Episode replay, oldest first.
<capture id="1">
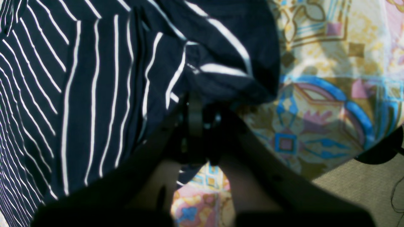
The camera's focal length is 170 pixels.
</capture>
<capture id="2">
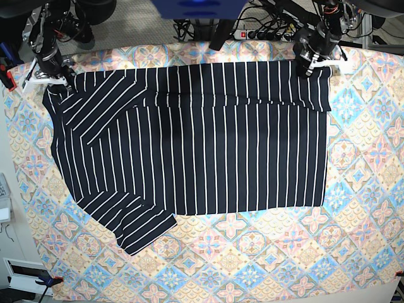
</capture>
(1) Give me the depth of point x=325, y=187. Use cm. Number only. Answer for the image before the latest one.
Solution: 74.4
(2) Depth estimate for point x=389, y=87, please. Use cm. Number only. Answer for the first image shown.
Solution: 9.1
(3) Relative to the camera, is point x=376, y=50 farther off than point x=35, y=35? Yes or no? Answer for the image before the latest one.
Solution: no
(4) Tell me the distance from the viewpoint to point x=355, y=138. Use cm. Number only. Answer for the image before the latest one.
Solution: 9.9
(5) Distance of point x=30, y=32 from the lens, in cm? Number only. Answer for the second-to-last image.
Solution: 21.6
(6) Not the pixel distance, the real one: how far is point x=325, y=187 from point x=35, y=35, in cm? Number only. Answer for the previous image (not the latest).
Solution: 100.4
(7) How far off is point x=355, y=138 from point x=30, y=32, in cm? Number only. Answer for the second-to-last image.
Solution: 34.9
